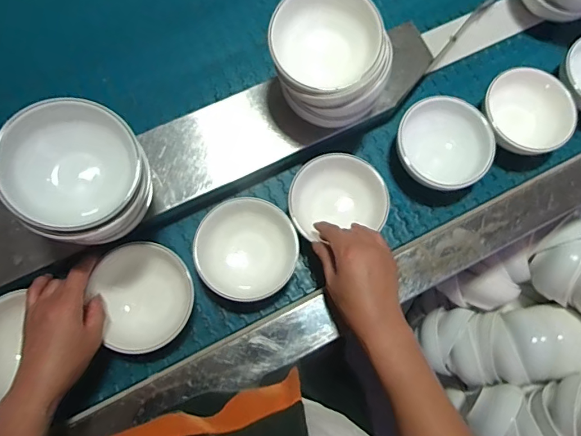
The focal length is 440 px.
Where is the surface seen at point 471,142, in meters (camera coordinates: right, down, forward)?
(0.223, -0.093, 0.542)

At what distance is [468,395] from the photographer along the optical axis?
2.544ft

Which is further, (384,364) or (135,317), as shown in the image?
(135,317)

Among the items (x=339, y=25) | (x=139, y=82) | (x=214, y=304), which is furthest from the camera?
(x=139, y=82)

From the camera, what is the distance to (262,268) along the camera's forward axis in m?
0.51

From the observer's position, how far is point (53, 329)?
0.40 metres

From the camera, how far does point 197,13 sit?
0.60m

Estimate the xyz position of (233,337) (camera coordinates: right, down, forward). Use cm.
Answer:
(-6.1, 12.8, 46.8)

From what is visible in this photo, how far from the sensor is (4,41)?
0.56m

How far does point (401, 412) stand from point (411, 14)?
20.85 inches

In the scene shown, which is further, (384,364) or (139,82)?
(139,82)

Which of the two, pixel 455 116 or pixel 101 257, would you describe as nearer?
pixel 101 257

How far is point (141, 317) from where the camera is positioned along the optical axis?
0.48 m

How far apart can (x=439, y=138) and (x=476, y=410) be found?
43.0cm

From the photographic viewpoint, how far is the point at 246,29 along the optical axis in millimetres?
599

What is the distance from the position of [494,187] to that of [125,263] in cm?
46.7

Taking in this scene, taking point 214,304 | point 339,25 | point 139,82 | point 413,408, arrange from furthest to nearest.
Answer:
point 139,82, point 214,304, point 339,25, point 413,408

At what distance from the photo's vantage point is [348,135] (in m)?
0.55

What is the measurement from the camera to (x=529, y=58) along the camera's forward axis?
0.62m

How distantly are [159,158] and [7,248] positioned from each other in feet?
0.62

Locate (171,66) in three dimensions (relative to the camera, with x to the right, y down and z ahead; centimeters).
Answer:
(-15.8, -20.2, 58.3)

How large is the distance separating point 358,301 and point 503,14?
49.3 cm

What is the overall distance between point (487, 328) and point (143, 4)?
710mm
